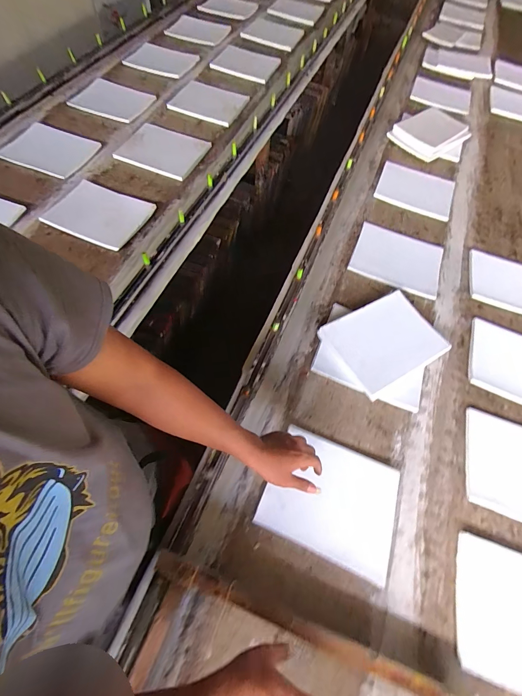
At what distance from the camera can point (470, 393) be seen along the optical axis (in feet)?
2.562

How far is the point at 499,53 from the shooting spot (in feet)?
5.056

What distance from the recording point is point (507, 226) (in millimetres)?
1058

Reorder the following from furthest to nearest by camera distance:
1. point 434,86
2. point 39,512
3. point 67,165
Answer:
point 434,86 → point 67,165 → point 39,512

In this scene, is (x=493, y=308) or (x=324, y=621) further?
(x=493, y=308)

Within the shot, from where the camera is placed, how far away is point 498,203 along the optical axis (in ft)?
3.603

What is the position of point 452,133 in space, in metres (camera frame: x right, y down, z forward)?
(0.722, -0.806, 1.164)

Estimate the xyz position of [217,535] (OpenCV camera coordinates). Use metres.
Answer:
(-0.083, 0.362, 0.597)

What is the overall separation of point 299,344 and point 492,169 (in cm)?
109.0

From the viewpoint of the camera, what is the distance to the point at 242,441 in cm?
52.9

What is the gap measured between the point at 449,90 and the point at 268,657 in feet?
6.547

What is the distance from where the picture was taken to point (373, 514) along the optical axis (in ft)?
2.035

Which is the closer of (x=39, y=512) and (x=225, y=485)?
(x=39, y=512)

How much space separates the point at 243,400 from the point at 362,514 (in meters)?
0.334

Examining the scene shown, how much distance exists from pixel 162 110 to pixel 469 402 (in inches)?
54.47

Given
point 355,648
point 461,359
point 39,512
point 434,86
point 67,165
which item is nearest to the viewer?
point 39,512

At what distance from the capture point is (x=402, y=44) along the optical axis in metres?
1.449

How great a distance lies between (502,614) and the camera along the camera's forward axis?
572 millimetres

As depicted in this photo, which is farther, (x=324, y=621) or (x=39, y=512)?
(x=324, y=621)

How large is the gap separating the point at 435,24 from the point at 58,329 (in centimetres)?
240.3

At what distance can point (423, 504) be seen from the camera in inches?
25.91

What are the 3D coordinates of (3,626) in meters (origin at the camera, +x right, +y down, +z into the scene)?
(-0.195, 0.211, 0.234)

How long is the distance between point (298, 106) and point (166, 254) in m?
1.634
